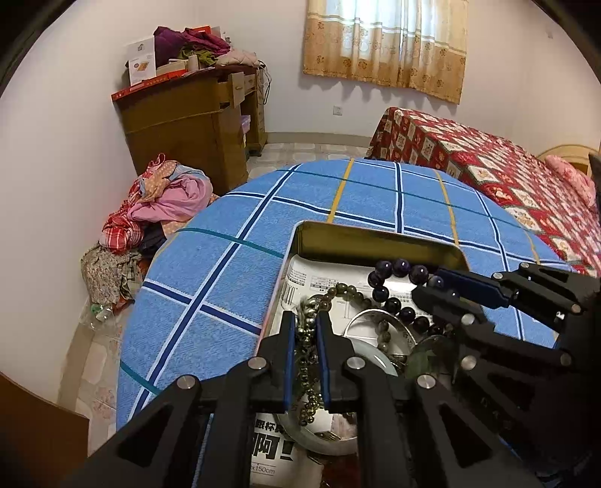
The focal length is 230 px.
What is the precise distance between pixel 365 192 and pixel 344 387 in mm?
266

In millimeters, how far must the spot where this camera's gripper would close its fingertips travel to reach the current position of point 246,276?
80

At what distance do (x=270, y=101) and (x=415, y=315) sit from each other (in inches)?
85.41

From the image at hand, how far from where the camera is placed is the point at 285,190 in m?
0.284

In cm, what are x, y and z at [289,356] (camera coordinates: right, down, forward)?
(-0.6, 3.8, 8.4)

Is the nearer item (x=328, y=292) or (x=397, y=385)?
(x=397, y=385)

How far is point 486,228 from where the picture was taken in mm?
251

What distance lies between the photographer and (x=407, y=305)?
176 millimetres

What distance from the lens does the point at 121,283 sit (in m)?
0.742

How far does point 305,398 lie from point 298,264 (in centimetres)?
11.4

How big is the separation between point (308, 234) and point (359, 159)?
24.4 cm

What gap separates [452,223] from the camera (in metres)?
0.256

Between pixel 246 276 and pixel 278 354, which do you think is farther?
pixel 246 276

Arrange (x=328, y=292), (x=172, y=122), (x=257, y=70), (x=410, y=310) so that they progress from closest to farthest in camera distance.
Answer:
1. (x=410, y=310)
2. (x=328, y=292)
3. (x=172, y=122)
4. (x=257, y=70)

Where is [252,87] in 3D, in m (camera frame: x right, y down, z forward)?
(-0.366, -1.230, 1.297)

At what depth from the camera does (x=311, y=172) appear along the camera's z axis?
319 mm

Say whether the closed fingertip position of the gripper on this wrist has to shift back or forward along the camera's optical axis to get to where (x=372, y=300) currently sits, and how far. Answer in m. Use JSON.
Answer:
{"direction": "forward", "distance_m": 0.052}

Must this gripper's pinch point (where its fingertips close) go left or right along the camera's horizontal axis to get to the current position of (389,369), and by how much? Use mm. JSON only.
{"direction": "right", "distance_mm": 49}

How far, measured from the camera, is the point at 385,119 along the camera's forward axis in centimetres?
111.6

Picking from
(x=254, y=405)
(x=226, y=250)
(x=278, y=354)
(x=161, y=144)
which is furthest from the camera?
(x=161, y=144)

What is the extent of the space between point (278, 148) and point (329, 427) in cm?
214.3

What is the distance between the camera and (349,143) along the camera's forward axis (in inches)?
79.17

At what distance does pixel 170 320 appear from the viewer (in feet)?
0.514

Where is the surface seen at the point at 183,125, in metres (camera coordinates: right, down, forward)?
(-0.555, -0.622, 0.838)

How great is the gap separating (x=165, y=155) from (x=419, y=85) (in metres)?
2.025

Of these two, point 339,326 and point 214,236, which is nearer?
point 339,326

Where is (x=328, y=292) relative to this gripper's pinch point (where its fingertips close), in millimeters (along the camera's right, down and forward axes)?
(21, -8, 51)
